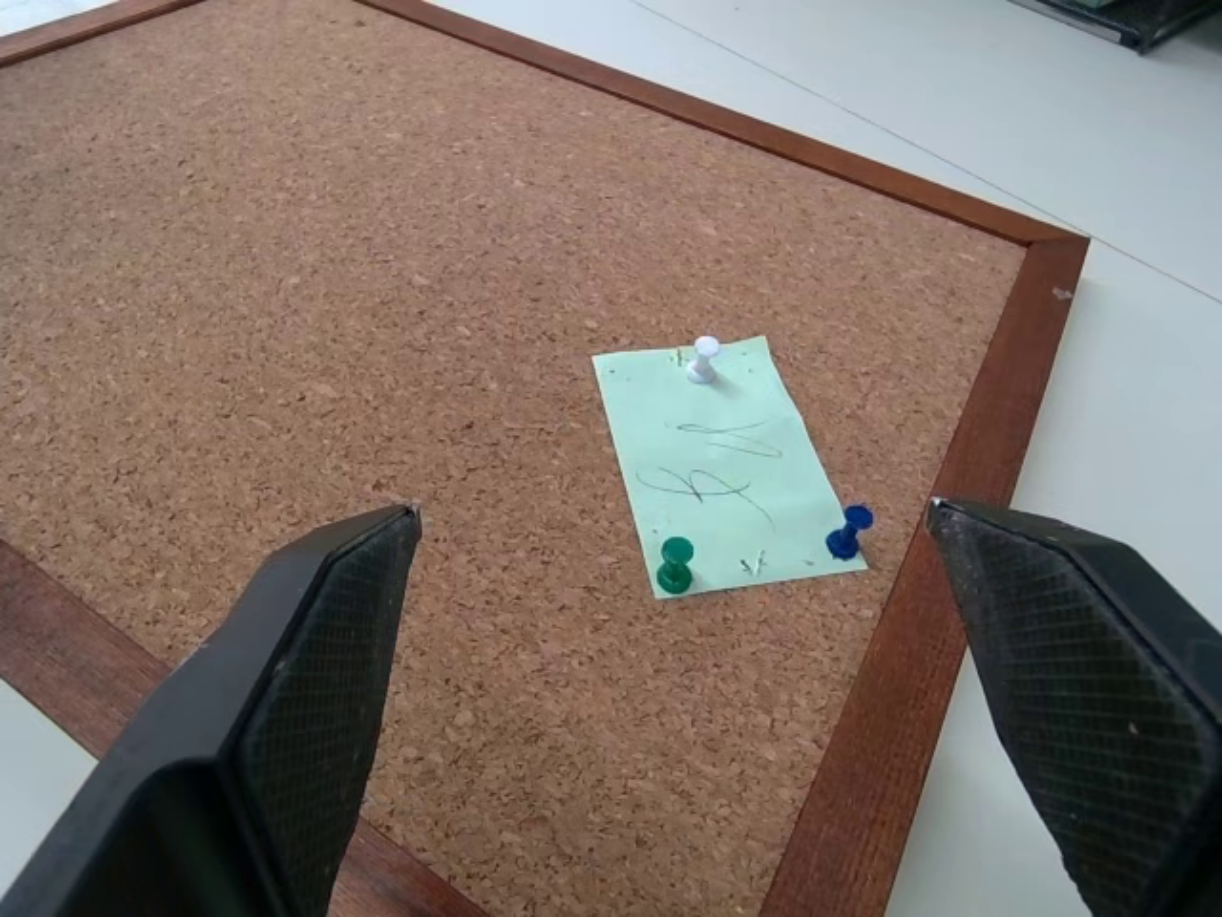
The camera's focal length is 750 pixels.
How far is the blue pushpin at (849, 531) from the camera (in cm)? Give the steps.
Physical size: about 1.3 cm
Edges: (836, 556), (863, 505)
Size in pixels = sqrt((863 - 836)^2 + (556 - 505)^2) = 58 px
Depth = focal length * physical size / size in pixels = 750 * 1.3 / 58 = 16.8 cm
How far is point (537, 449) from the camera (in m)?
0.18
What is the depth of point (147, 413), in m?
0.18
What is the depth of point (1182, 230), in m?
0.30
